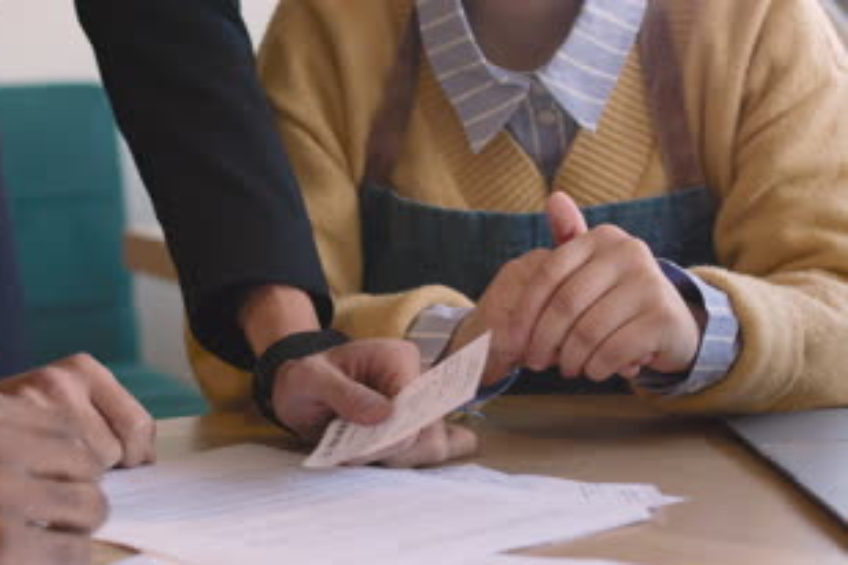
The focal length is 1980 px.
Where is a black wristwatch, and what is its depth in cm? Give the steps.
Location: (281, 357)
Opposite edges: (253, 396), (322, 330)
Size in pixels = √((322 - 253)² + (396 - 330)²) = 95 px
True size ≈ 5.8 cm
Distance from the camera = focal length · true size / size in pixels = 1980 · 5.8 / 95 = 120.9 cm
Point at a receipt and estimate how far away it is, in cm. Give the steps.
Location: (407, 410)
Opposite edges: (314, 467), (489, 346)
Size in pixels = √((489 - 314)² + (467 - 346)²) = 213 px
True size ≈ 11.3 cm
Distance from the camera = focal length · true size / size in pixels = 1980 · 11.3 / 213 = 105.0 cm
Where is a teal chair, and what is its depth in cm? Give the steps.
Location: (75, 234)
Opposite edges: (31, 86), (155, 415)
Size in pixels = √((155 - 31)² + (415 - 86)²) = 352 px
True size ≈ 44.2 cm
Distance from the camera = focal length · true size / size in pixels = 1980 · 44.2 / 352 = 248.6 cm
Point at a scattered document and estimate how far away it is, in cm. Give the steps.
Location: (336, 517)
Opposite edges: (111, 517), (643, 517)
Size in pixels = 643 - 111 = 532 px
True size ≈ 26.2 cm
Distance from the camera = focal length · true size / size in pixels = 1980 · 26.2 / 532 = 97.5 cm
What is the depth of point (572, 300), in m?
1.116
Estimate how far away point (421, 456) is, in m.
1.089
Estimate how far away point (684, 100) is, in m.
1.360
